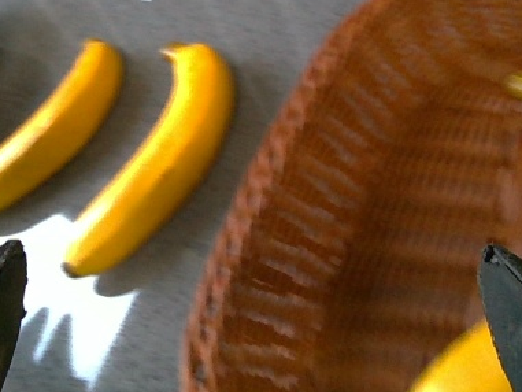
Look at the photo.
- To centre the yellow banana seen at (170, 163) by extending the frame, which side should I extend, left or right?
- left
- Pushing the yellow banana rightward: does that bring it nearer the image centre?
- yes
